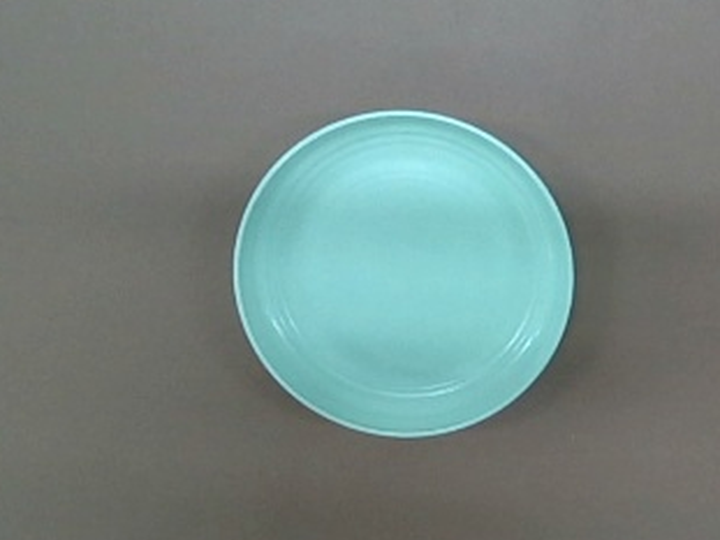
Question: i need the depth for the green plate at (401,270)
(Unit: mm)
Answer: Approx. 546 millimeters.

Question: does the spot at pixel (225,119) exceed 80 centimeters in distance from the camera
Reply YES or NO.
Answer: NO.

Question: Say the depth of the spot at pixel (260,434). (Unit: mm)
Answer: Approx. 588 millimeters.

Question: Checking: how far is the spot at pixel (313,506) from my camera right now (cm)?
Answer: Approx. 59.7 centimeters.

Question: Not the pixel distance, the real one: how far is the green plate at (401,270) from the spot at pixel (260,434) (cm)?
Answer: Approx. 14.2 centimeters.

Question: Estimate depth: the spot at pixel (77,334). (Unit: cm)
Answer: Approx. 58.4 centimeters.

